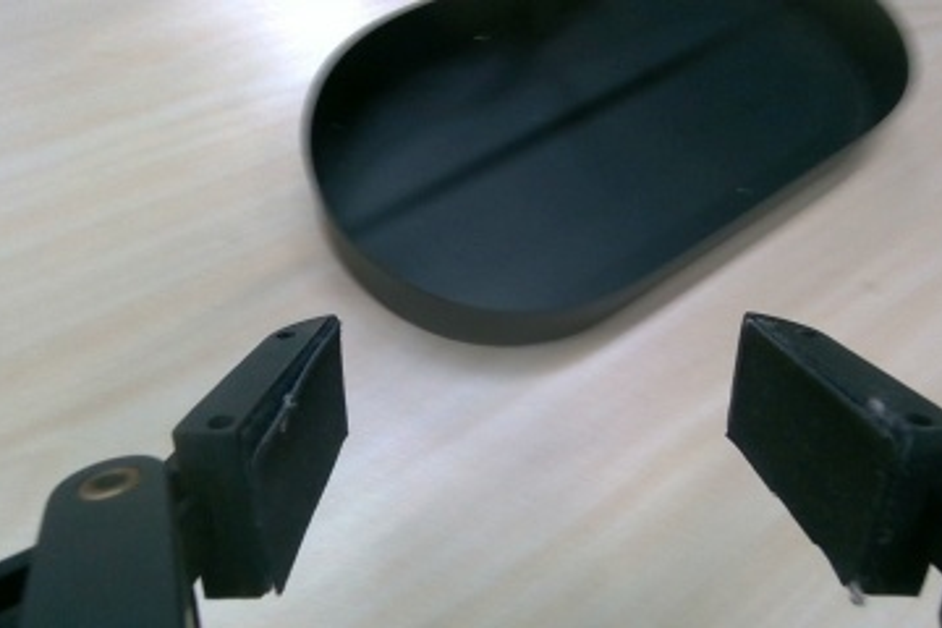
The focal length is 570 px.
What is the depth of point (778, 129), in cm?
27.2
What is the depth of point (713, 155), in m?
0.260
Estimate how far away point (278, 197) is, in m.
0.227
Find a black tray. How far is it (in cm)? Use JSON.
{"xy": [550, 137], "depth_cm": 25.5}
